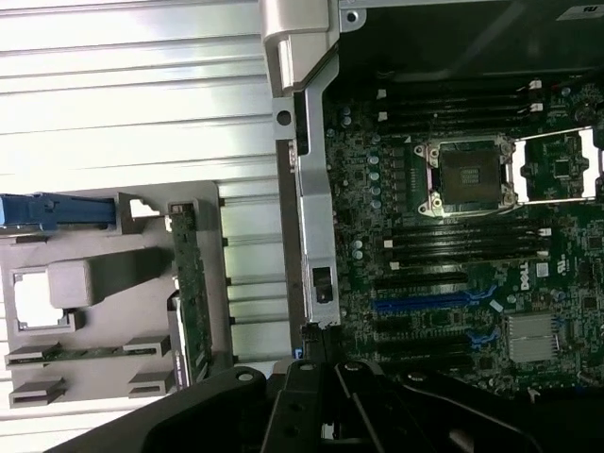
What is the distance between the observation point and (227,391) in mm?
93

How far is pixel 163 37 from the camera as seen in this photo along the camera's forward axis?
0.361 m

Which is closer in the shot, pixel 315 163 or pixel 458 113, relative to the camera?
pixel 315 163

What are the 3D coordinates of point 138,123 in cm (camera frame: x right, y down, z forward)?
(-16.0, -10.6, 36.4)

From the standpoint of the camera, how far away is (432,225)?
13.80 inches

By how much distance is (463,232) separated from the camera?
1.156ft

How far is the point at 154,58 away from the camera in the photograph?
362mm

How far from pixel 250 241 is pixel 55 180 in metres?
0.204

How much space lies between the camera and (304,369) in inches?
4.32

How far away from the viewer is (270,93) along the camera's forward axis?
0.362 metres

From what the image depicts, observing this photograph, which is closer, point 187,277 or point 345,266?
point 187,277

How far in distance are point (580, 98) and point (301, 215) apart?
1.080 ft

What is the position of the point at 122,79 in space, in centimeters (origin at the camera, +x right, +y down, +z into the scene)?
(-17.6, -14.9, 36.3)

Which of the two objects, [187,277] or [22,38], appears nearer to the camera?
[187,277]

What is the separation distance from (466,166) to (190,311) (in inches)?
11.08

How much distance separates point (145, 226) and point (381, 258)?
230 millimetres

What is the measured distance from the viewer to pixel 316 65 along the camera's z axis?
0.204 m

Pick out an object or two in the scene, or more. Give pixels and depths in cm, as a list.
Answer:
- gpu (189, 283): 30.3 cm
